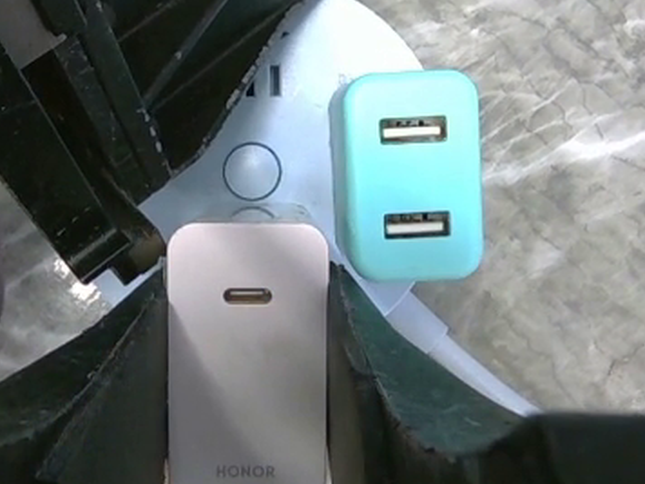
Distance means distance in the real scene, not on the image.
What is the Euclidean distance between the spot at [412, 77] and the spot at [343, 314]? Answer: Approx. 5.1 centimeters
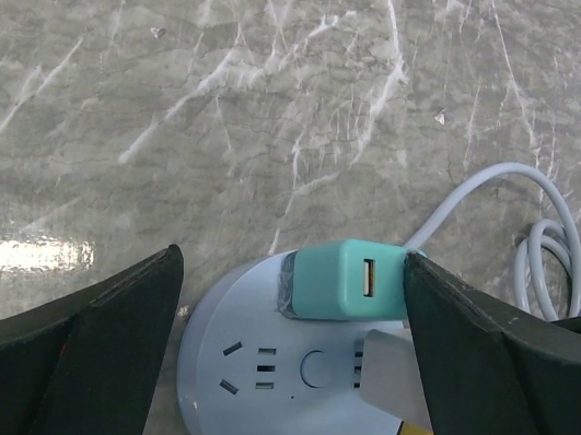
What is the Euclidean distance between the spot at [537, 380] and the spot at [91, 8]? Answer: Approx. 21.7 centimeters
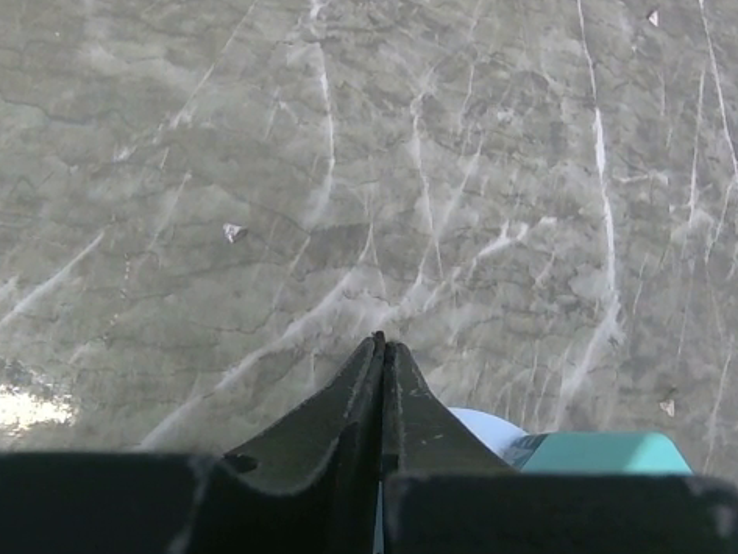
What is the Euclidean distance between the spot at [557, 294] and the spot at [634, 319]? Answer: Approx. 4.0 centimeters
